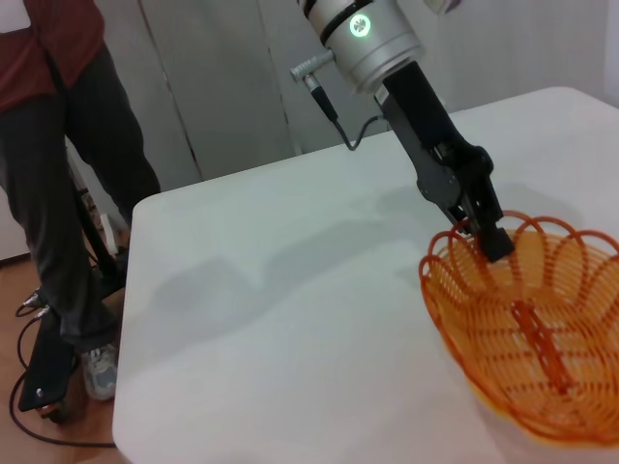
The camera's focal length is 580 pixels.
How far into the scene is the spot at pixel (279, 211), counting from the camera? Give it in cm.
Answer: 56.3 cm
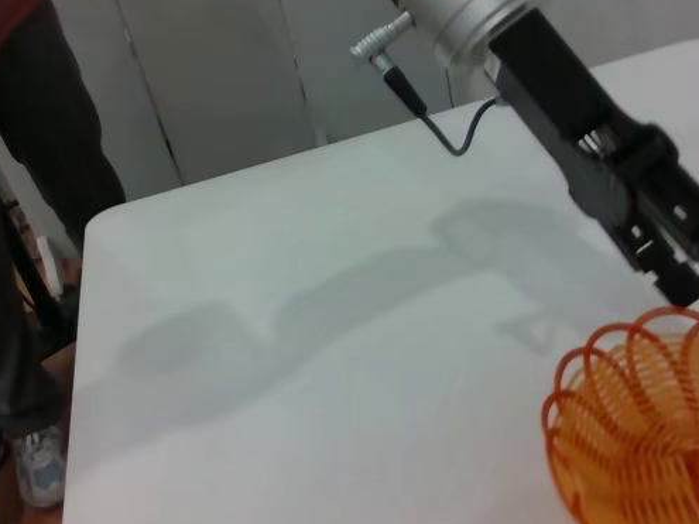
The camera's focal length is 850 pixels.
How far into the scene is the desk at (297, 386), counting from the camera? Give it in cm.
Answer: 43.8 cm
